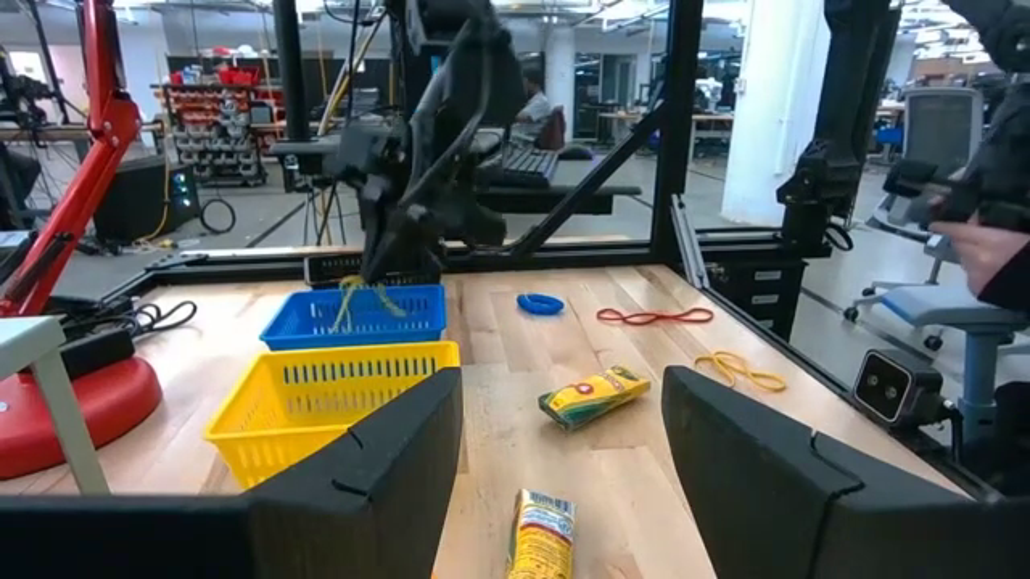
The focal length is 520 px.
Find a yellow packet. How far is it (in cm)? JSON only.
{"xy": [544, 513], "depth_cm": 28.7}
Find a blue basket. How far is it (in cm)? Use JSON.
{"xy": [301, 319], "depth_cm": 51.3}
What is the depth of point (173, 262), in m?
0.746
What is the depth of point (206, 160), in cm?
470.6
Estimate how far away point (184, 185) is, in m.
4.705
